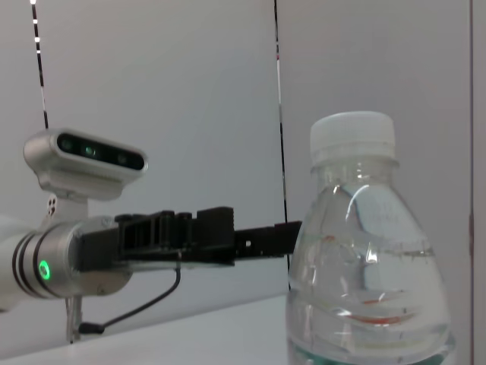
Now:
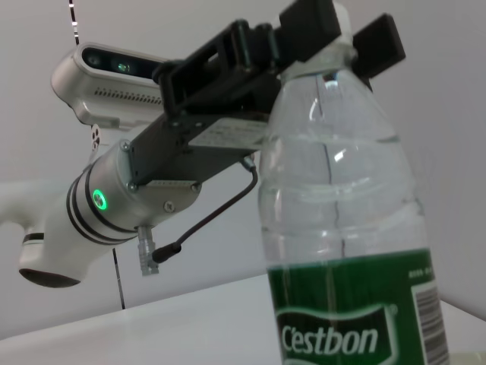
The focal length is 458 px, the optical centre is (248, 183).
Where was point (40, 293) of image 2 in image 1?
out of view
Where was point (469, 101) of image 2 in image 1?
[397, 167]
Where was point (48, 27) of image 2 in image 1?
[15, 71]
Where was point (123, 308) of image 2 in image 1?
[68, 344]
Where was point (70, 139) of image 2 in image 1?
[27, 177]
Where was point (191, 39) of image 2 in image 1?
[153, 89]
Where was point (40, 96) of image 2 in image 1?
[1, 135]
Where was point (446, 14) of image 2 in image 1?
[380, 89]
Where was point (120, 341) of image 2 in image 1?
out of view
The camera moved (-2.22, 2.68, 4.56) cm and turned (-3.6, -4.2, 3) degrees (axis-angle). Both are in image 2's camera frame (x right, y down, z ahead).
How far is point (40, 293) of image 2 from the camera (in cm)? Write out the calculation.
Same point in image 1: out of view, so can't triangulate
Depth ≈ 69.8 cm
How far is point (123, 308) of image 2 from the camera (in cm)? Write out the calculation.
Same point in image 1: (68, 344)
Lens distortion: small
With the camera's turn undone = (68, 344) rotated by (3.6, 4.2, -3) degrees = (116, 317)
Parallax in y = 317 - 308 = 9 px, too small to triangulate
Depth ≈ 74.6 cm
